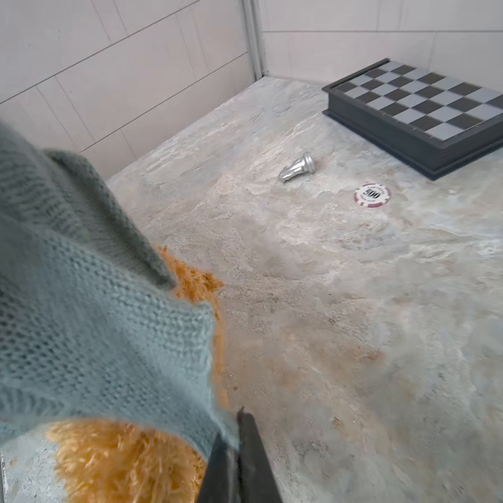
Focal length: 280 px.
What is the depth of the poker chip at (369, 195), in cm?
33.6
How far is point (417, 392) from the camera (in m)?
0.220
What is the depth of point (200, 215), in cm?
42.7
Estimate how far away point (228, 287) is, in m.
0.330
